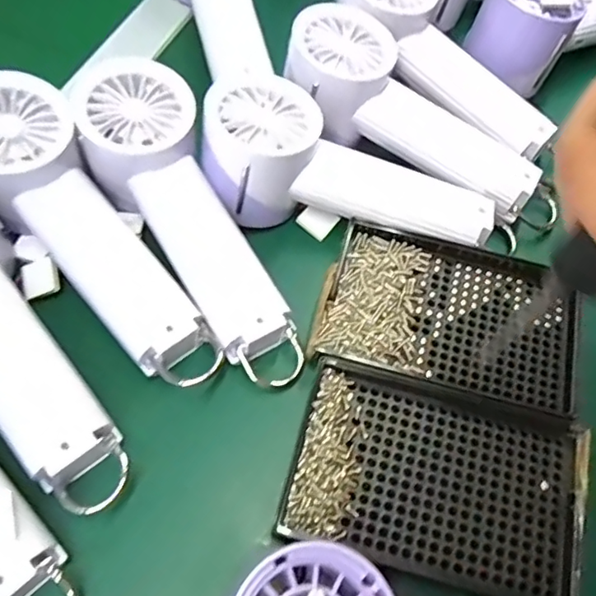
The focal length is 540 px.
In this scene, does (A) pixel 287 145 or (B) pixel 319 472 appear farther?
(A) pixel 287 145

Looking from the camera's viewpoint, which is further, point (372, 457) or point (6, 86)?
point (6, 86)

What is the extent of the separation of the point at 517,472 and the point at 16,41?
111.2cm

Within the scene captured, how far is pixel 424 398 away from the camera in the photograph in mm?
278

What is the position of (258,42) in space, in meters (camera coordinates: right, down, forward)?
(-0.027, -0.172, 0.381)

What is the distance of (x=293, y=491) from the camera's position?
0.25 m

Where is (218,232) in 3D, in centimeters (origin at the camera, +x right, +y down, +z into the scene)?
(-4.3, -3.5, 30.0)

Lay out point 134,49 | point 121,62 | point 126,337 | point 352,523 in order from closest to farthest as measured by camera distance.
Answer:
point 352,523 → point 126,337 → point 121,62 → point 134,49

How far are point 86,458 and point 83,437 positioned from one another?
0.036 feet

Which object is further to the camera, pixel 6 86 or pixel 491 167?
pixel 491 167

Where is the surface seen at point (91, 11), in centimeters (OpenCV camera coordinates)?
(-38.4, -53.2, 105.8)

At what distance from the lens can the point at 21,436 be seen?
248mm

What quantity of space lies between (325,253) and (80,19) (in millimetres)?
968

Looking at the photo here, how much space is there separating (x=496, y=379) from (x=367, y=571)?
132mm

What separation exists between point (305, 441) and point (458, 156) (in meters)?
0.20

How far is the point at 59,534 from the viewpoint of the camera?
0.792 feet

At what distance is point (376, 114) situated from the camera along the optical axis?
337 millimetres

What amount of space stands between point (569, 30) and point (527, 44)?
0.083ft

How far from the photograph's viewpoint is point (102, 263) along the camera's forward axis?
0.964ft

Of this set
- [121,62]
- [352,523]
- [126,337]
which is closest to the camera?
[352,523]

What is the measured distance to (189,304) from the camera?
0.945 ft

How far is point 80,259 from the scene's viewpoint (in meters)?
0.29

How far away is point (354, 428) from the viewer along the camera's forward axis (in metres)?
0.27
